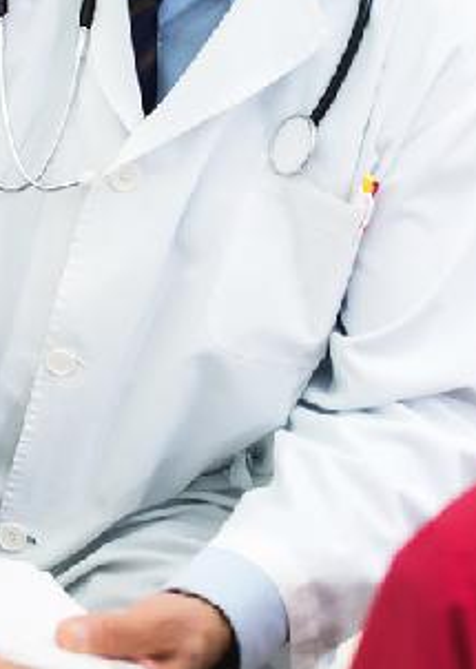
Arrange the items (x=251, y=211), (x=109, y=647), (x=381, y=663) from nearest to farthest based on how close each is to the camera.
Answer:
(x=381, y=663)
(x=109, y=647)
(x=251, y=211)

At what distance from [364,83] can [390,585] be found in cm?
72

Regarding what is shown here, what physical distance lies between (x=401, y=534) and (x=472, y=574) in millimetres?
663

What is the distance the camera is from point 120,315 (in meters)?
1.31

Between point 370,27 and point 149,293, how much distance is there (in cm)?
27

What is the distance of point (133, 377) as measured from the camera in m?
1.34

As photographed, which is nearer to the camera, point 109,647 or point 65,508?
point 109,647

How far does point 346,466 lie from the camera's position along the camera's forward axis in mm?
1277

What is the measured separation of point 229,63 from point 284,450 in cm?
29

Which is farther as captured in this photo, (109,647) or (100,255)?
(100,255)

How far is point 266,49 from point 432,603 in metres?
0.74

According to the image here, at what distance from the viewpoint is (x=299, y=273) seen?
1.32m

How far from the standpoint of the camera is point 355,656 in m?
0.69

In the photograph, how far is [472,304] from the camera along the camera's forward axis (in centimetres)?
133

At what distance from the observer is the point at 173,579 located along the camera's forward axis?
1.25 meters

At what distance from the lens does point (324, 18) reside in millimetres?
1318

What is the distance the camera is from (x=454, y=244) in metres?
1.32

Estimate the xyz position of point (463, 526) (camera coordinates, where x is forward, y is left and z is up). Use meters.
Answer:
(0.64, -0.08, -0.07)

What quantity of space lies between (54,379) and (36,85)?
233mm

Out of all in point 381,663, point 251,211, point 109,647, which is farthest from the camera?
point 251,211

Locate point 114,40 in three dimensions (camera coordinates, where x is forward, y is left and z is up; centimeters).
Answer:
(134, 10, 23)

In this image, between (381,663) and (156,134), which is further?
(156,134)

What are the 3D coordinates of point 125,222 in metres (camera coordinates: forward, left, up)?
(1.31, 0.09, 0.08)
